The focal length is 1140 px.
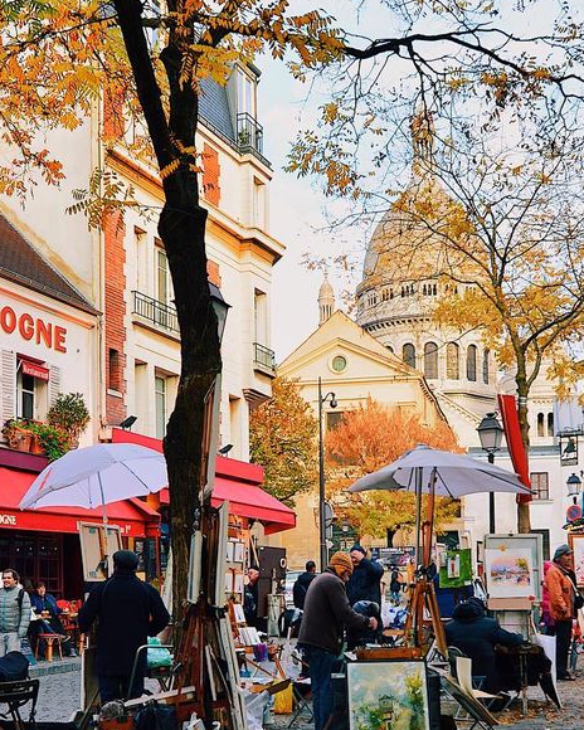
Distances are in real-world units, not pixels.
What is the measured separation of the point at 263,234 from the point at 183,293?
28606 millimetres

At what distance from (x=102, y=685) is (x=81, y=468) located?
11.6 feet

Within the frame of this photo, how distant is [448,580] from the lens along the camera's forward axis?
1062 inches

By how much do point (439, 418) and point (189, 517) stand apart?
219 ft

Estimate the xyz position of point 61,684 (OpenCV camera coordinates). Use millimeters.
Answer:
(-3547, 4894, 17117)

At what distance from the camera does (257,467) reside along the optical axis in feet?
120

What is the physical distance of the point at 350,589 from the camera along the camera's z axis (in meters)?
15.0

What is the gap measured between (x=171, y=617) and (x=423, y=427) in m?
57.3

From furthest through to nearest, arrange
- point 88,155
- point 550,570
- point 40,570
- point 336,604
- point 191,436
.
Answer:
1. point 88,155
2. point 40,570
3. point 550,570
4. point 336,604
5. point 191,436

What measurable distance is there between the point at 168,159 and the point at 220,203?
87.5 ft

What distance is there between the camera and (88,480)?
45.6ft

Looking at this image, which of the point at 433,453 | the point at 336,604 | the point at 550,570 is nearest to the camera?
the point at 336,604

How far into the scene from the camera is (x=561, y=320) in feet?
73.1

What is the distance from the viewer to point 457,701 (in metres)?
9.73

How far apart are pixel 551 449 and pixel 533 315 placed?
53595 mm

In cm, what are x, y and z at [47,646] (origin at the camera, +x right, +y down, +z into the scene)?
(-464, 532, 2115)

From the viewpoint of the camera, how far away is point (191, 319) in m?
8.58

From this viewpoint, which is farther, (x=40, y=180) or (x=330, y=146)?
(x=40, y=180)

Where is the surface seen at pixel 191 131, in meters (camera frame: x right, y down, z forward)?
(-0.77, -1.79, 8.91)

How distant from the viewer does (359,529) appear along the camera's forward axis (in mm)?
59667

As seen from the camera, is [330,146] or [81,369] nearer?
[330,146]

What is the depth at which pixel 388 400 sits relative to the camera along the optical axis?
7404cm

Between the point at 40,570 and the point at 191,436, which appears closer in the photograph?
the point at 191,436
